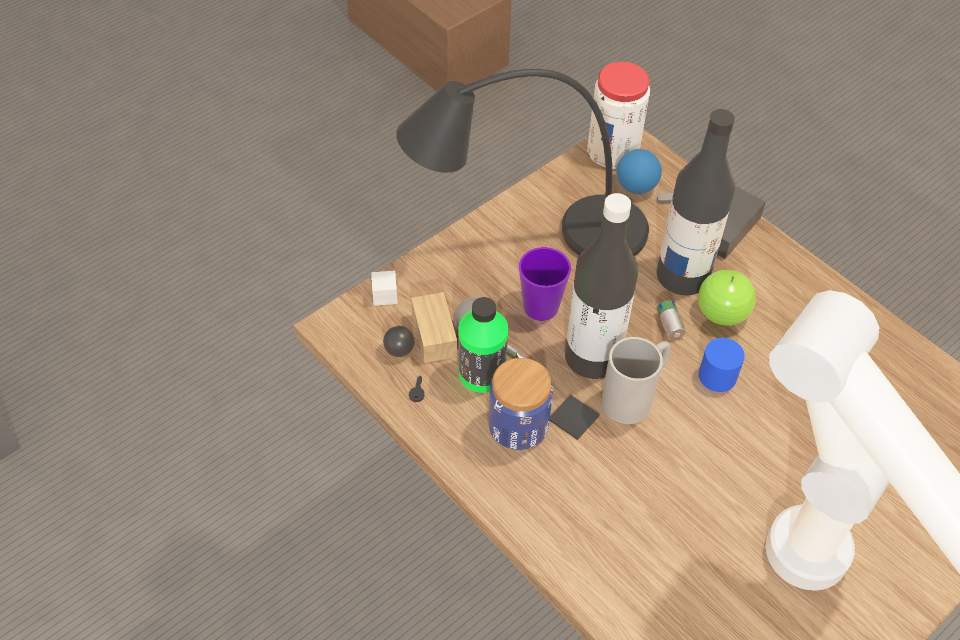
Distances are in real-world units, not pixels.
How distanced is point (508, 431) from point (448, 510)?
106.0 centimetres

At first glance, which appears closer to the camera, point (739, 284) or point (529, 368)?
point (529, 368)

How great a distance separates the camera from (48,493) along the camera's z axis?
244.4cm

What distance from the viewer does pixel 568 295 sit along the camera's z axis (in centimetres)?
160.1

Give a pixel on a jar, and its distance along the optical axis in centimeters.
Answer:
(619,110), 164.7 centimeters

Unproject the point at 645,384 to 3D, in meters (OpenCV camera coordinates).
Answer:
(0.203, 0.079, 1.405)

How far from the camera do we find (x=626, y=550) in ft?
4.493

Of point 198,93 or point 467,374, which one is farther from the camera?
point 198,93

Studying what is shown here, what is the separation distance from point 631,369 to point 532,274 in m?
0.195

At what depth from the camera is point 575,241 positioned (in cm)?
163.7

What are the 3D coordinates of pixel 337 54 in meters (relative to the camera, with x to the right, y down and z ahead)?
(-0.412, -0.767, 3.307)

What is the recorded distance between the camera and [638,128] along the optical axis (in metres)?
1.690

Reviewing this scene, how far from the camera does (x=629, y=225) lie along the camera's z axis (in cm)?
165.7

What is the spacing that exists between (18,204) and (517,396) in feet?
6.656

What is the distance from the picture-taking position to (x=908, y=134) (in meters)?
3.143

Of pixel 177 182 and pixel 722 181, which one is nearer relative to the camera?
pixel 722 181

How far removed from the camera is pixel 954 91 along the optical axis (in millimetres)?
3251

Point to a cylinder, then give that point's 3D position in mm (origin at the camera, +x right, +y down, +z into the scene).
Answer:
(721,364), at (311, 57, 1471)

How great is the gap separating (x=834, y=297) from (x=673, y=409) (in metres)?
0.419
